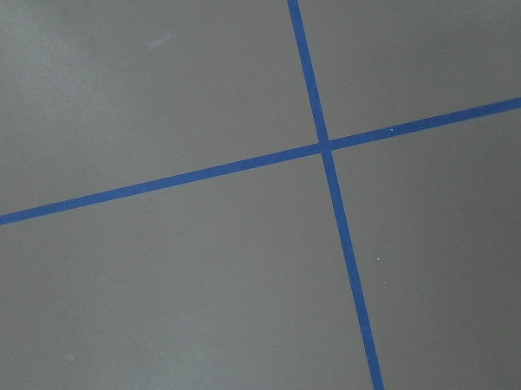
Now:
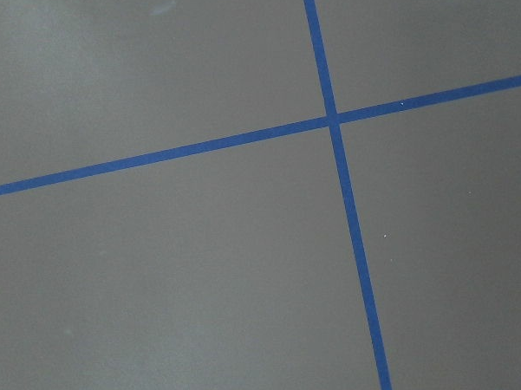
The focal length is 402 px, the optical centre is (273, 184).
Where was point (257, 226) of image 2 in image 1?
[254, 251]
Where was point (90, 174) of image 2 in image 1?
[90, 203]
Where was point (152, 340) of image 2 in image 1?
[152, 364]
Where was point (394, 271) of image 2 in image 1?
[388, 293]
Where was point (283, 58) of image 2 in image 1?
[275, 88]
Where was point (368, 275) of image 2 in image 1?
[363, 297]
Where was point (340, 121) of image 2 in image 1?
[332, 148]
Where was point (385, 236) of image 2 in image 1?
[378, 259]
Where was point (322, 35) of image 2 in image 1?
[312, 65]
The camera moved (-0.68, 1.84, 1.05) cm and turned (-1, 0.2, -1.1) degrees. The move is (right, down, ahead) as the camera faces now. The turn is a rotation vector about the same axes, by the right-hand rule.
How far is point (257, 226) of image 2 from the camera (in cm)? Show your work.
Same point in image 1: (254, 251)
Lens distortion: small
Without the rotation = (254, 251) rotated by (1, -0.2, 1.1) degrees = (251, 243)
Parallax in y = 243 - 226 = 17 px
Pixels from centre = 243 - 184 = 59 px
Depth = (focal length * move down - pixels from centre * move ahead) / parallax = (402 * 1.84 - 59 * 1.05) / 17 = (739.68 - 61.95) / 17 = 677.73 / 17 = 39.9 cm
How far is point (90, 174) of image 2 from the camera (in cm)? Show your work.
Same point in image 1: (90, 203)
Lens distortion: small
Without the rotation = (90, 203) rotated by (1, -0.2, 1.1) degrees = (88, 192)
Parallax in y = 192 - 174 = 18 px
Pixels from centre = 192 - 184 = 8 px
Depth = (focal length * move down - pixels from centre * move ahead) / parallax = (402 * 1.84 - 8 * 1.05) / 18 = (739.68 - 8.4) / 18 = 731.28 / 18 = 40.6 cm
